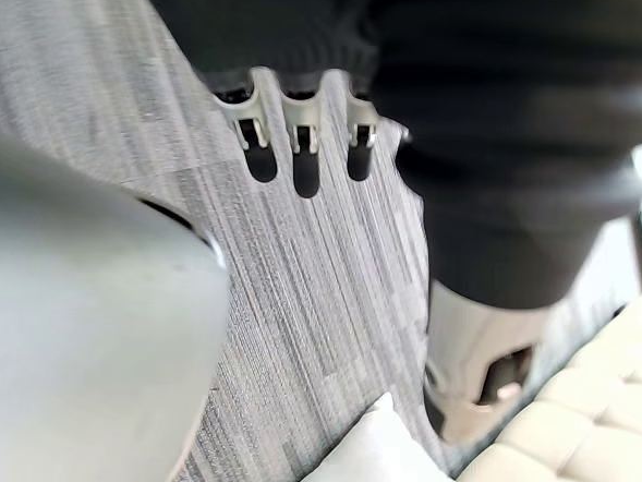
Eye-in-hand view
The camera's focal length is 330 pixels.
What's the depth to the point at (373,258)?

Roughly 78.0 centimeters

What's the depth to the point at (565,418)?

Roughly 83.2 centimeters

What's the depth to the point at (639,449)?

Roughly 70.5 centimeters

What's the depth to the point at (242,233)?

Roughly 63.0 centimeters

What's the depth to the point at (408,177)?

Roughly 7.0 centimeters

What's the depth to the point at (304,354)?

Roughly 68.5 centimeters

